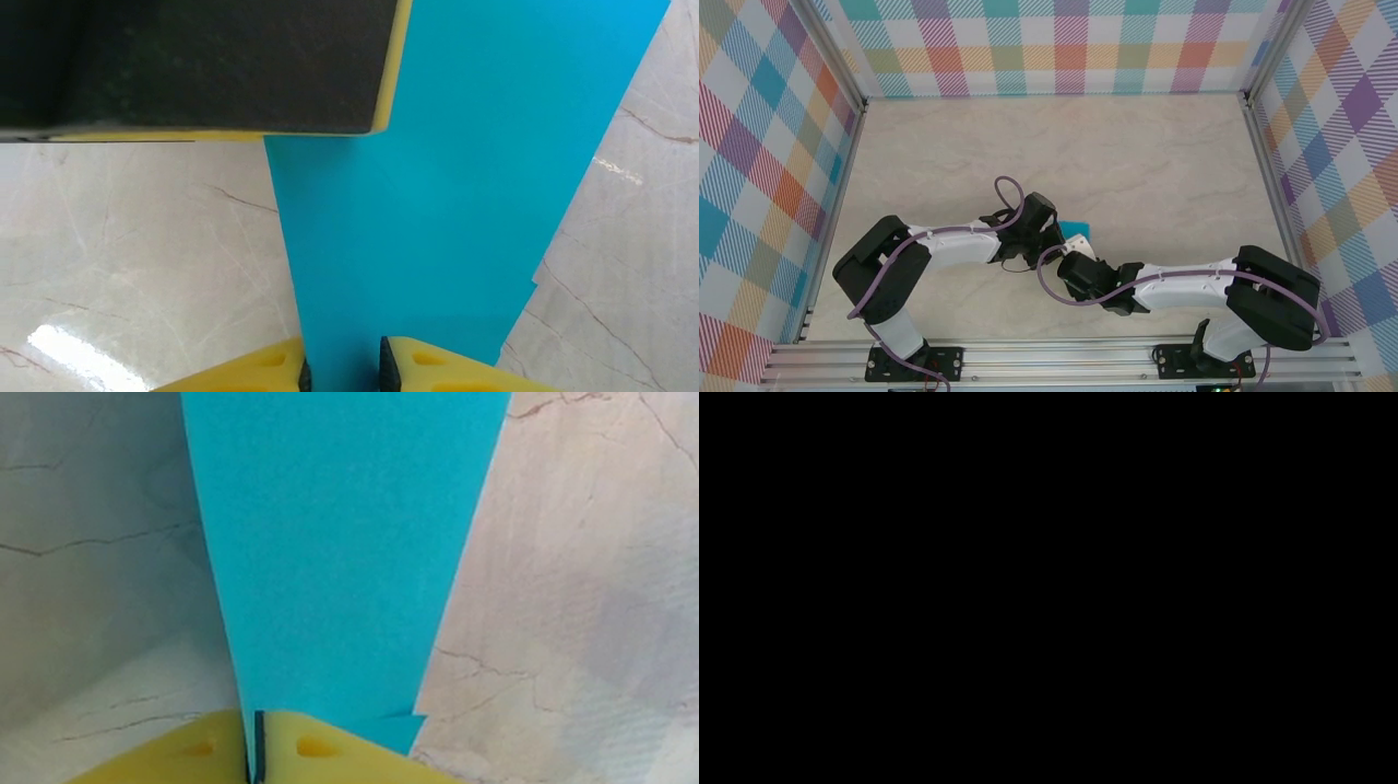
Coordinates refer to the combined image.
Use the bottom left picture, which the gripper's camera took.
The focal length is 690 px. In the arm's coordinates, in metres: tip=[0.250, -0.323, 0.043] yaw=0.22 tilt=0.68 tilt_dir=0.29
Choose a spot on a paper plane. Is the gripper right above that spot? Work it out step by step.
Paper plane: pixel (341, 417)
Going straight down, the gripper lands at: (159, 662)
Error right in the image ≈ 0.035 m
Error up in the image ≈ 0.035 m
Image right, in the arm's axes = (cos(yaw), sin(yaw)) = (cos(0.22), sin(0.22)) = (0.976, 0.218)
Image up, in the arm's axes = (-sin(yaw), cos(yaw)) = (-0.218, 0.976)
Move = error right · image right + error up · image up = 0.035 · (0.976, 0.218) + 0.035 · (-0.218, 0.976) = (0.027, 0.042) m
Goal = tip + move = (0.250, -0.323) + (0.027, 0.042) = (0.277, -0.281) m
Length of the move = √(0.027² + 0.042²) = 0.050 m
Lined up (within 0.02 m)? 0.050 ≥ 0.02, so no
